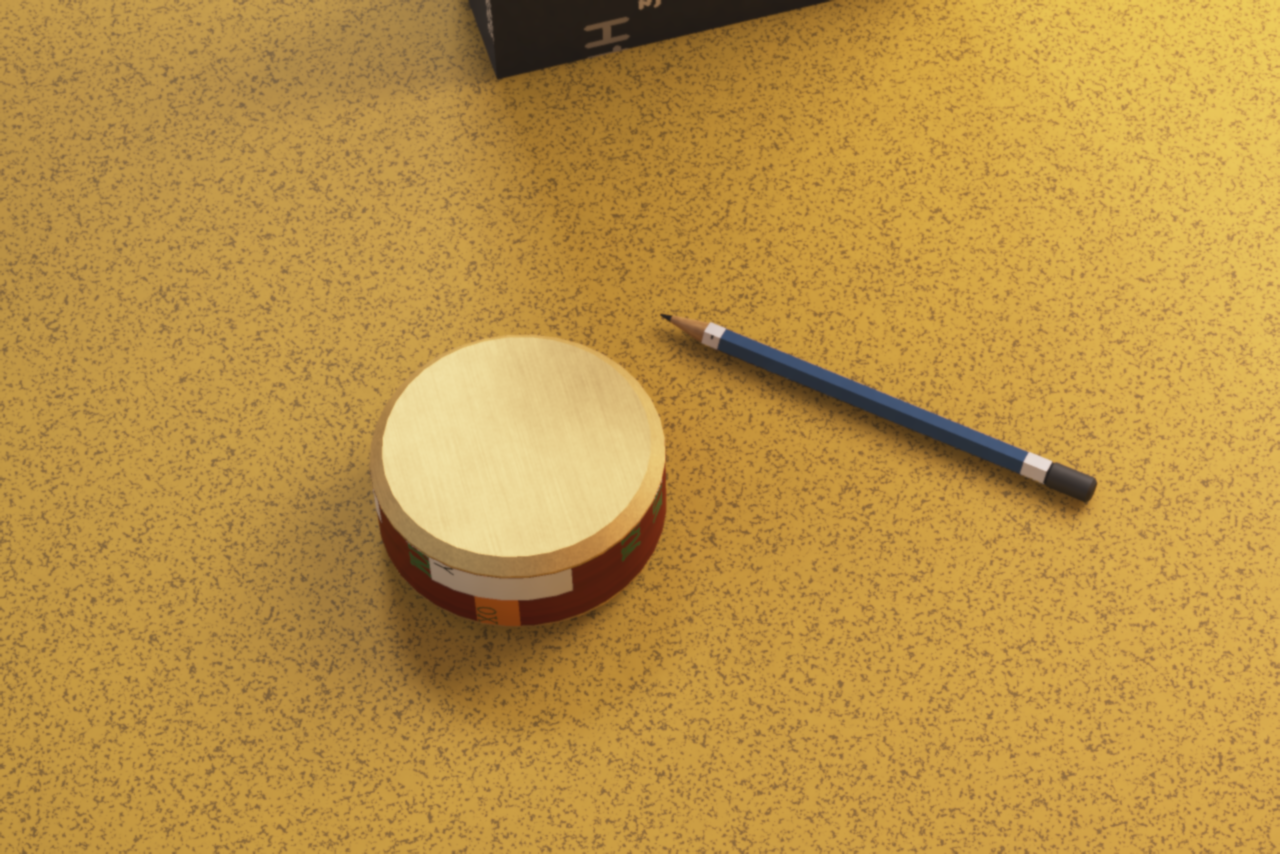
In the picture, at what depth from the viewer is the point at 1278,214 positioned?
0.946 metres

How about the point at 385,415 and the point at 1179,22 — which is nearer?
the point at 385,415

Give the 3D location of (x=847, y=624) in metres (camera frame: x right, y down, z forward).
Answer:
(0.060, 0.057, 0.861)

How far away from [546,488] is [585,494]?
0.037ft

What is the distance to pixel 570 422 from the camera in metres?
0.861

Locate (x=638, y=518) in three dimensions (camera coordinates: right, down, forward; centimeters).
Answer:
(0.0, 2.6, 84.6)

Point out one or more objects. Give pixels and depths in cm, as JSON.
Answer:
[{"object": "pencil", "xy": [891, 408], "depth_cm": 89.6}]

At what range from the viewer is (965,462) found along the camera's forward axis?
2.929 ft

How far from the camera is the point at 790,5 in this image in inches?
39.30

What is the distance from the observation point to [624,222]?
3.115 ft

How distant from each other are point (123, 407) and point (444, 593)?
129 millimetres

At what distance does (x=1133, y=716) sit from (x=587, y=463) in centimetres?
16.9

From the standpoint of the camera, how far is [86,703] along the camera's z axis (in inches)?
33.50

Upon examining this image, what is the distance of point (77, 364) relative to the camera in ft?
3.023

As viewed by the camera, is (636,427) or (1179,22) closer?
(636,427)

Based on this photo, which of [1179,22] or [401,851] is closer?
[401,851]

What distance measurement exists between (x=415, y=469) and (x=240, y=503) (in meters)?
0.067

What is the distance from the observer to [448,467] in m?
0.853
